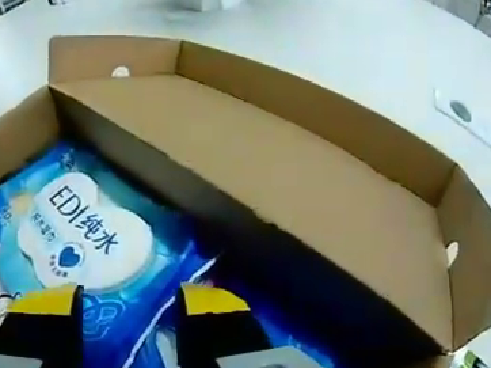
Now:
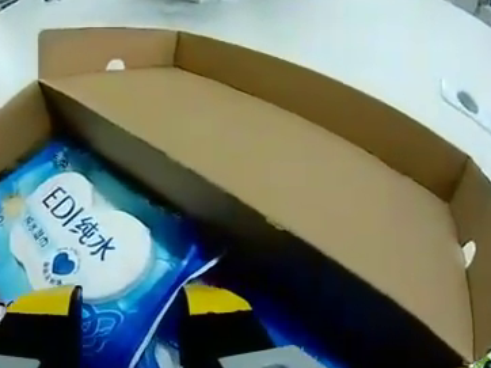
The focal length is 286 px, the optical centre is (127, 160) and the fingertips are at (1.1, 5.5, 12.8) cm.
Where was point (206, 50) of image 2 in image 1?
[207, 59]
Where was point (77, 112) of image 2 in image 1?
[85, 115]
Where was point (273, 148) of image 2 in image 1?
[267, 153]
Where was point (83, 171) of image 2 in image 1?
[88, 172]
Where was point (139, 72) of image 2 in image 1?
[142, 79]
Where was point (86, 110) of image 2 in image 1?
[93, 114]
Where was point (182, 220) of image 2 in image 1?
[181, 217]
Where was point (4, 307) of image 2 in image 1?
[10, 300]
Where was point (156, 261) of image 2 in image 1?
[156, 256]
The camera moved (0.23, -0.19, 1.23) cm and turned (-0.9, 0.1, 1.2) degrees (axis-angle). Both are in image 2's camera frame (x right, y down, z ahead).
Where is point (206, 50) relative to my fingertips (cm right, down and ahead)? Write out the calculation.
Same point in image 1: (207, 59)
Lens distortion: too large to triangulate
Depth ≈ 25.1 cm
Right of the camera ≈ 7.6 cm
Down from the camera ≈ -10.5 cm
From the fingertips = (right, down, depth) - fingertips = (7.6, -10.5, 25.1) - (1.1, 5.5, 12.8) = (6.5, -16.0, 12.3) cm
Is that point where the fingertips would close? no
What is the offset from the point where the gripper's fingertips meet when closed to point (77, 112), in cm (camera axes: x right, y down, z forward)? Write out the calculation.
Same point in image 1: (85, 115)
Lens distortion: small
Corrected for the turn = (85, 115) rotated by (0.9, -0.1, -1.2) degrees = (83, 111)
Parallax in x = 83 - 77 = 6 px, too small to triangulate
Depth ≈ 17.2 cm
Right of the camera = (x - centre x) · depth / focal length = (77 - 127) · 17.2 / 286 = -3.0 cm
Down from the camera = (y - centre y) · depth / focal length = (112 - 160) · 17.2 / 286 = -2.9 cm
From the fingertips = (right, down, depth) - fingertips = (-3.0, -2.9, 17.2) - (1.1, 5.5, 12.8) = (-4.1, -8.4, 4.4) cm
Is that point where the fingertips would close? no
